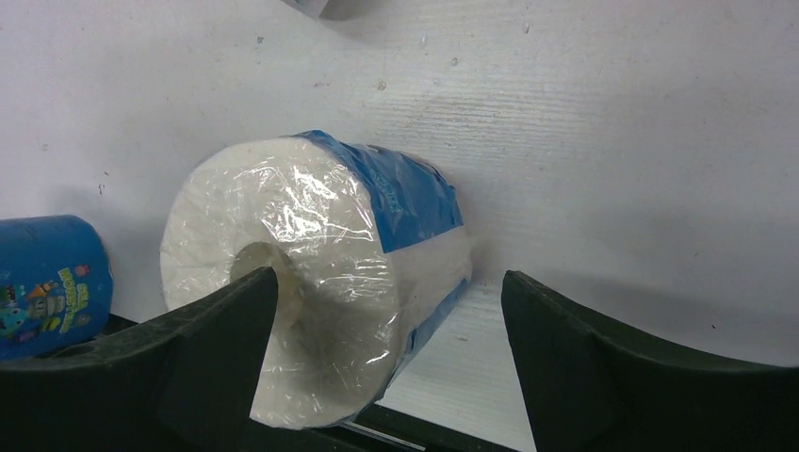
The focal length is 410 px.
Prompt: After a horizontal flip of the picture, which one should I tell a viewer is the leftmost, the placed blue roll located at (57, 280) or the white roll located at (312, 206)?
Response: the white roll

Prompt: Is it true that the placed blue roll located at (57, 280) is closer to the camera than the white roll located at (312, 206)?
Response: no

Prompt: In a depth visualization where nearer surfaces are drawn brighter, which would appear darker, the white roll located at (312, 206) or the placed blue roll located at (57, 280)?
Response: the placed blue roll

